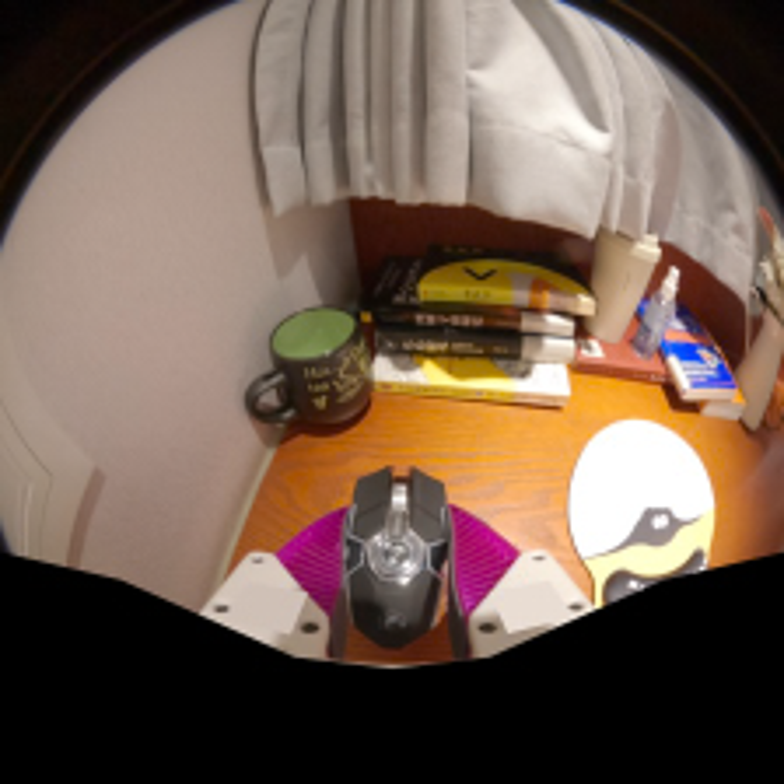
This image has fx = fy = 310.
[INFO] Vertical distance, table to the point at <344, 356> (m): 0.089
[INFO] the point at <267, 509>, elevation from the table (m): 0.000
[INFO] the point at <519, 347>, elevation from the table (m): 0.047
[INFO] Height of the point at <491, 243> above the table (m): 0.093
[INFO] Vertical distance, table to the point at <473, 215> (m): 0.135
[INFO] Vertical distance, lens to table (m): 0.247
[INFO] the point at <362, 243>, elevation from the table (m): 0.087
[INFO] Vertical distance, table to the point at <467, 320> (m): 0.065
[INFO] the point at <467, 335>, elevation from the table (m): 0.052
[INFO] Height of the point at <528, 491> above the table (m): 0.000
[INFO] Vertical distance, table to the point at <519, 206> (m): 0.205
